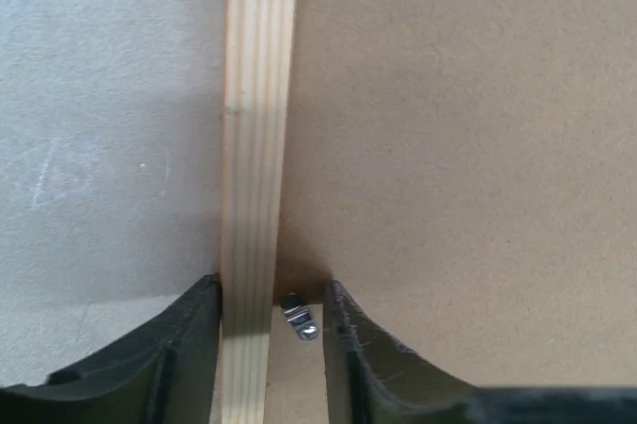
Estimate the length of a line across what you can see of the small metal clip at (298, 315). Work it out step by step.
True size ≈ 1.8 cm
Opposite edges: (285, 295), (313, 337)
Apparent size = √((313 − 285)² + (337 − 295)²) = 50 px
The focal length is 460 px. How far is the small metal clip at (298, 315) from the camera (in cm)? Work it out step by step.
Depth = focal length × true size ÷ apparent size = 460 × 1.8 ÷ 50 = 16.6 cm
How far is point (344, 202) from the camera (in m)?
0.145
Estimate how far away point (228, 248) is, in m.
0.132
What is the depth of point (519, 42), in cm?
13.0
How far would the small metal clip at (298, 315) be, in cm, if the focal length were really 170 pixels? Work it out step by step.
Depth = focal length × true size ÷ apparent size = 170 × 1.8 ÷ 50 = 6.1 cm
